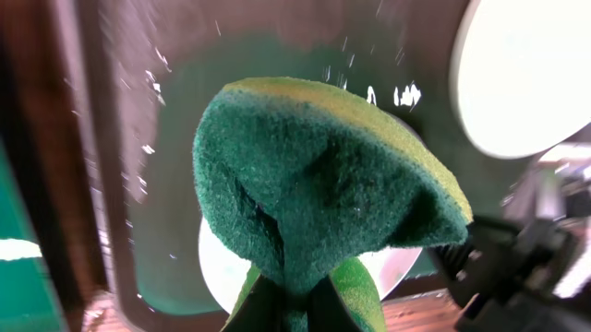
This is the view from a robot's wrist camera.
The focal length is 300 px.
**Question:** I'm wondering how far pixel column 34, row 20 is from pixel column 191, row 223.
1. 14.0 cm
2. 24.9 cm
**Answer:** 1.

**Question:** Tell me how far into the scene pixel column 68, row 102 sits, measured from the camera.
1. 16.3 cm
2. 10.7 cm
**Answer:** 1.

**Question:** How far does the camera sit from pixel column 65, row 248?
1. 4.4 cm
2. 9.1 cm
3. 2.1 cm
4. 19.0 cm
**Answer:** 4.

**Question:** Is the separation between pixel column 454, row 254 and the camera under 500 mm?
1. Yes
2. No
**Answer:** 1.

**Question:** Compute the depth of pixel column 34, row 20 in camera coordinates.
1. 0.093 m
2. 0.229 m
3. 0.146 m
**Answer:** 3.

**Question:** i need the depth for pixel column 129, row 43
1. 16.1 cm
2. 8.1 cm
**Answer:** 1.

